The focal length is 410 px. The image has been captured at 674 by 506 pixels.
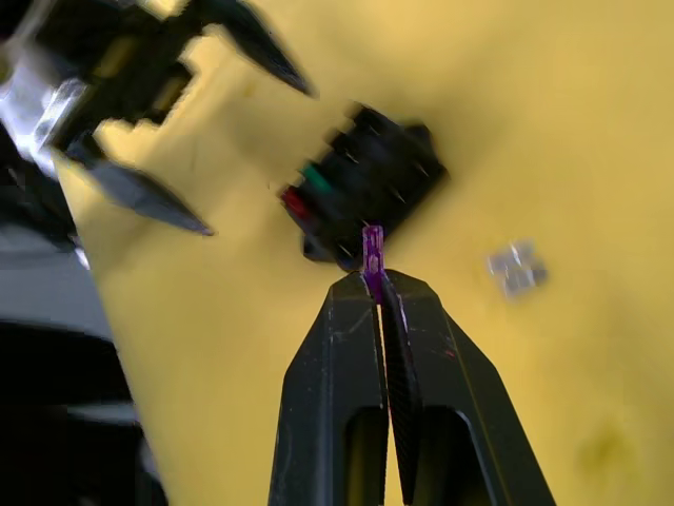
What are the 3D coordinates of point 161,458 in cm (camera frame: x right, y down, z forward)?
(-9.7, 11.6, 22.8)

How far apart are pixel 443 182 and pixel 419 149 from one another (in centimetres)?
2.2

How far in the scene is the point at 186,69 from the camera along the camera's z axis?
0.202m

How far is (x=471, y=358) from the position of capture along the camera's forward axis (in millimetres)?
66

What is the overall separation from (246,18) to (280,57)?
0.078ft

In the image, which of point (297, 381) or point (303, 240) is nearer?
point (297, 381)

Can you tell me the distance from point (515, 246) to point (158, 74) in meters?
0.175

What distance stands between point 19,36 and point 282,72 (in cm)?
10.1

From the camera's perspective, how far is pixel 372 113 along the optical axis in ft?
0.617

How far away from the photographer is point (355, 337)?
2.65 inches

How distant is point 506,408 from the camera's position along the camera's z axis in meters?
0.061

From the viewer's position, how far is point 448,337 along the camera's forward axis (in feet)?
0.226

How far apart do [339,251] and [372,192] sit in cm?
3.2

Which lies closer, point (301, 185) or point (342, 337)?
point (342, 337)

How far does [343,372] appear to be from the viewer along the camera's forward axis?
62 mm

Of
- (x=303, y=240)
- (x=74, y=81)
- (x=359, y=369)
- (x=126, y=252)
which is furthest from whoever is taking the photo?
(x=126, y=252)

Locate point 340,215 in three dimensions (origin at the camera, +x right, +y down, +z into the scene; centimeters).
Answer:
(0.2, -1.5, 18.5)

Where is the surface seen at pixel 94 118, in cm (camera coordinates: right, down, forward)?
(-10.6, -5.8, 18.0)

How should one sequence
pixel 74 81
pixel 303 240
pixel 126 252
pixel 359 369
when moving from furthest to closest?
pixel 126 252 > pixel 303 240 > pixel 74 81 > pixel 359 369

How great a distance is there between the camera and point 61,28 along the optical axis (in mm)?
157

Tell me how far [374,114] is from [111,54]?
0.114 meters

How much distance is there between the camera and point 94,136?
184mm

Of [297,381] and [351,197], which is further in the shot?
[351,197]
